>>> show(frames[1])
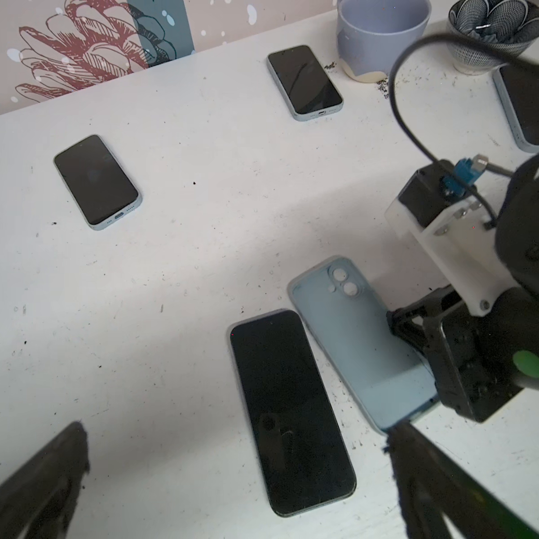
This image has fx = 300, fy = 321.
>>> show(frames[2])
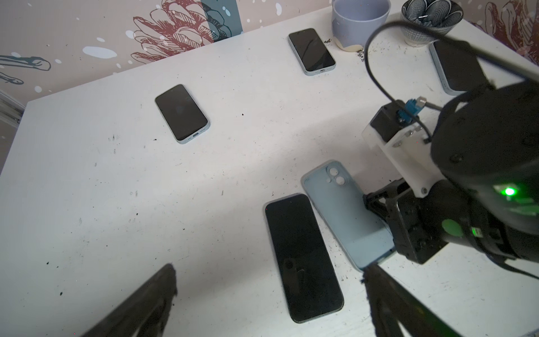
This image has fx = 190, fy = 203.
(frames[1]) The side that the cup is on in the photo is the right.
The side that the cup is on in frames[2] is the right.
